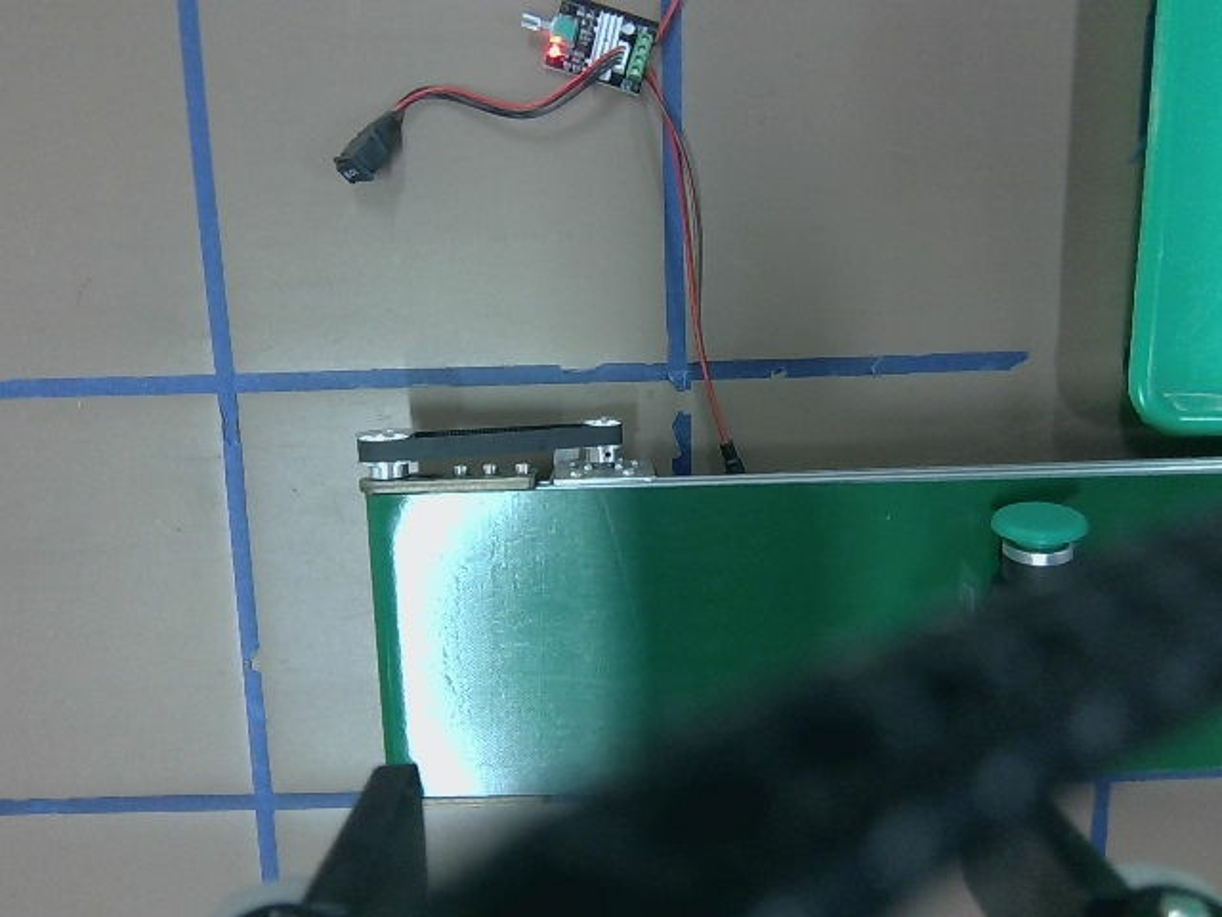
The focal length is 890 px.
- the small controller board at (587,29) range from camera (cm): 44
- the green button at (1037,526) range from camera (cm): 39
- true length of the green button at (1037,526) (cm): 4
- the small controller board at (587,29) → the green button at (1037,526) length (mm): 318
